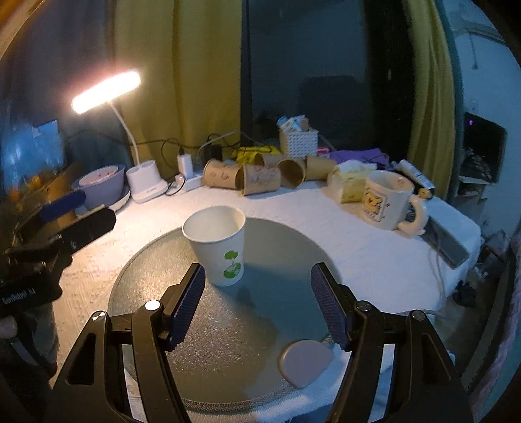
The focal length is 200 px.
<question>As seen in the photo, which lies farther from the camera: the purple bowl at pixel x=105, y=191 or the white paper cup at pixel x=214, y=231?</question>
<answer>My answer is the purple bowl.</answer>
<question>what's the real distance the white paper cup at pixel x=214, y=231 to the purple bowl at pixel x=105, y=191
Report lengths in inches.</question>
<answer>Looks like 13.5 inches.</answer>
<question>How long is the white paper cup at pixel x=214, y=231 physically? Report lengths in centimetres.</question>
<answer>I make the white paper cup at pixel x=214, y=231 about 9.6 centimetres.</answer>
